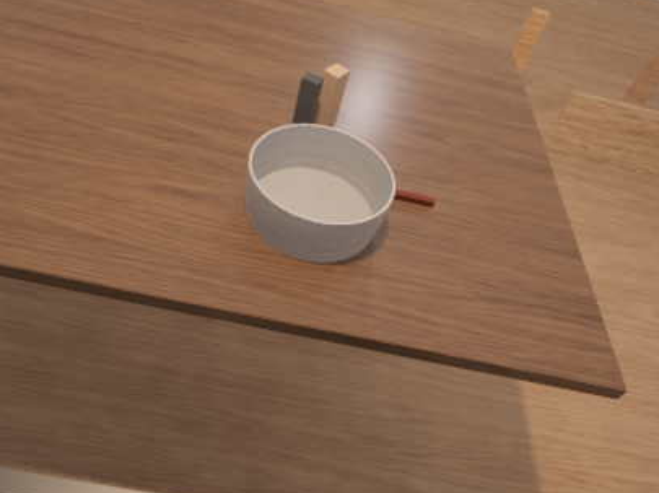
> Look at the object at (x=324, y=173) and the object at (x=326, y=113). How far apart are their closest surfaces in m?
0.12 meters.
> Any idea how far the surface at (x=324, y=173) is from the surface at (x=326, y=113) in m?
0.15 meters.
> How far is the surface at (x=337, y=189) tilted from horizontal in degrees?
1°.
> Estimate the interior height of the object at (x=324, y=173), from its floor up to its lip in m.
0.09 meters.
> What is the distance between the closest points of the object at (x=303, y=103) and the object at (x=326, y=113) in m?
0.02 meters.
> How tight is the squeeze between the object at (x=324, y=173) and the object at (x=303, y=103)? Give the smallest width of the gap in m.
0.09 meters.
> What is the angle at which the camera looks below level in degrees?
46°.
